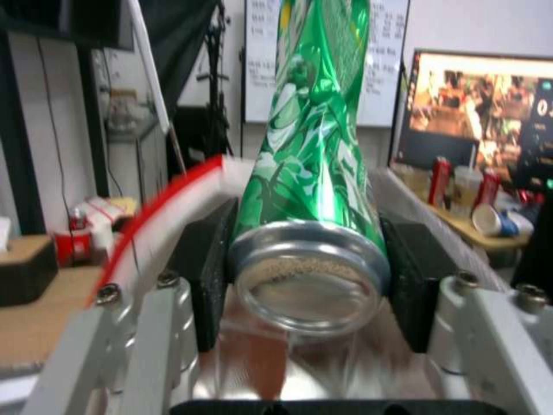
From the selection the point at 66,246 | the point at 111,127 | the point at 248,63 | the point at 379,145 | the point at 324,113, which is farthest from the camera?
the point at 379,145

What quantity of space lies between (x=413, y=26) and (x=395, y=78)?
346 mm

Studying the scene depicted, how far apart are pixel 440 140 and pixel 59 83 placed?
4.829ft

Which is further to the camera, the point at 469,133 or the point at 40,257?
the point at 469,133

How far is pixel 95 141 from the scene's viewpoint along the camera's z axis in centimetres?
117.3

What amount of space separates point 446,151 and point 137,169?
5.351 ft

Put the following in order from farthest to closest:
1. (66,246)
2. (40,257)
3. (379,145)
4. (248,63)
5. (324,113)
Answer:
(379,145)
(248,63)
(66,246)
(40,257)
(324,113)

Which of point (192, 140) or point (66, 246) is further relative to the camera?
point (192, 140)

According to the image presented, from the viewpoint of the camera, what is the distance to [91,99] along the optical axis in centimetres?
111.1

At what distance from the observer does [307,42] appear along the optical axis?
13.6cm

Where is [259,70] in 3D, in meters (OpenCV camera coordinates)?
(-0.146, -0.827, 2.252)

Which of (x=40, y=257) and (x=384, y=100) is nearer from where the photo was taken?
(x=40, y=257)

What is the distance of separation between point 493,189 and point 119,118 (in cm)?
190.9

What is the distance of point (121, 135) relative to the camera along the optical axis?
160.0cm

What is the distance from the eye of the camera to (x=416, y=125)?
1208 millimetres

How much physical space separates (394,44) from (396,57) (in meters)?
0.088

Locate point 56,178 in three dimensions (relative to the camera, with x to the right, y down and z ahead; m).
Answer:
(-0.752, -0.070, 0.938)

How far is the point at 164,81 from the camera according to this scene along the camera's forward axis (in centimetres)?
109.2

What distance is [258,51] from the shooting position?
221.3cm

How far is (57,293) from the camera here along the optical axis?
62.3 centimetres

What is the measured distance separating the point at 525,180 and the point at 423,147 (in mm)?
379

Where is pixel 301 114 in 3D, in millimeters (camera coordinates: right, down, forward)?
(10, -30, 122)

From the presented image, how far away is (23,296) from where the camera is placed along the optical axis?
565 mm
